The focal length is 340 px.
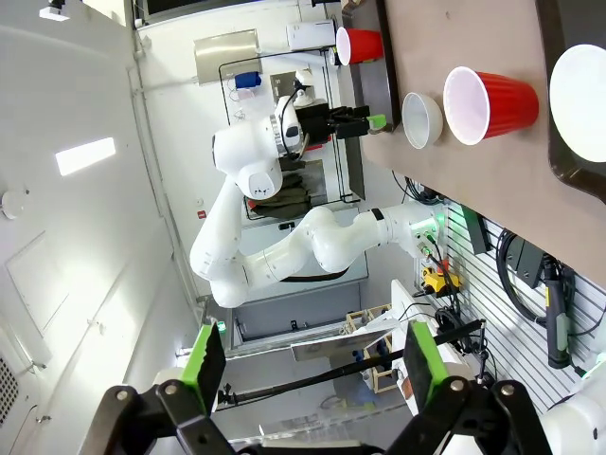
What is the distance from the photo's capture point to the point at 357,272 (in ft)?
14.27

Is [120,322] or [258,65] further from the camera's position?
[258,65]

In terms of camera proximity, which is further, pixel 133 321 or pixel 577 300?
pixel 133 321

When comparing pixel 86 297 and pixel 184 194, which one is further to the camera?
pixel 184 194

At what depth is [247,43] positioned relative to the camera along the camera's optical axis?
3046 millimetres

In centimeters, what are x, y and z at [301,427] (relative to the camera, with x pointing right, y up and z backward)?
(-6.1, -189.1, -303.8)

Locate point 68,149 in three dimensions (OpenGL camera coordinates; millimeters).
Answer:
(-1742, 627, -2025)

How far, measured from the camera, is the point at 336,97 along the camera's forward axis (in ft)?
10.77

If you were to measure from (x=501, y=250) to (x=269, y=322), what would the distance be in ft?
13.65

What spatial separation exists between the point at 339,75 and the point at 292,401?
3.39 metres

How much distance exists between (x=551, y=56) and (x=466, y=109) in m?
0.15

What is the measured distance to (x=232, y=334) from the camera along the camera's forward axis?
14.277ft

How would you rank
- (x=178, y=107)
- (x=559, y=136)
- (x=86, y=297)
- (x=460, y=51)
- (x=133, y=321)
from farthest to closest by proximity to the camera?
(x=178, y=107)
(x=133, y=321)
(x=86, y=297)
(x=460, y=51)
(x=559, y=136)

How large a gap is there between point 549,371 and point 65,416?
7.665 feet

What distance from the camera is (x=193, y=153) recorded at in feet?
11.53

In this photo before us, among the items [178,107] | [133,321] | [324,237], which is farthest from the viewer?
[178,107]

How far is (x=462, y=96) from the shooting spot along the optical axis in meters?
0.40

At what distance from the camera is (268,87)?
10.585 feet

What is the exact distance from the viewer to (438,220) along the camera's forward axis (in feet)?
3.17

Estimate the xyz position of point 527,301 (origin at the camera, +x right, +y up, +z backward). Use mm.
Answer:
(487, -147, -643)

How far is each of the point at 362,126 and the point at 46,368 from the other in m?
2.08

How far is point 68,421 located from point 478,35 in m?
2.49

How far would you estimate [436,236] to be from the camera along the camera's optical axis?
0.98 m
